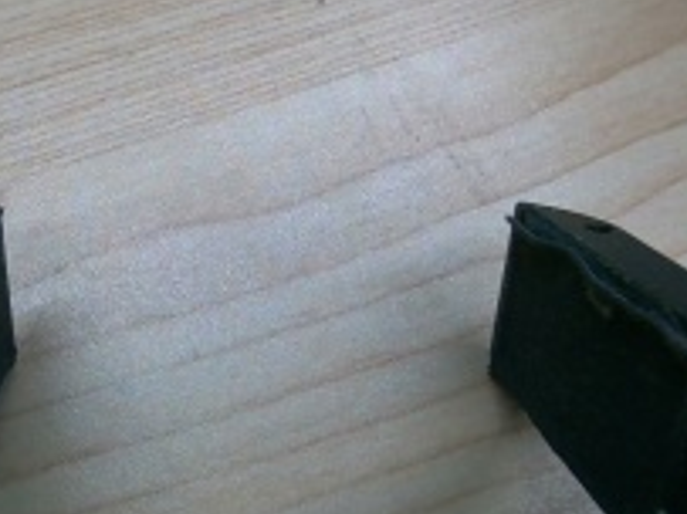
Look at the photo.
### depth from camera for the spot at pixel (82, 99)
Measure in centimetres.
11.7 cm

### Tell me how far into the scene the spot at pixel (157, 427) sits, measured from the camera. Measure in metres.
0.095 m

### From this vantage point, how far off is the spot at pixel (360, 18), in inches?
5.3 in

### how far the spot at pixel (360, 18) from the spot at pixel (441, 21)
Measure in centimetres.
1.4 cm

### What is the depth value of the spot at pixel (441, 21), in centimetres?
13.6 cm

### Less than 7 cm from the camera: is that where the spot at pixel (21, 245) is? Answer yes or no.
No

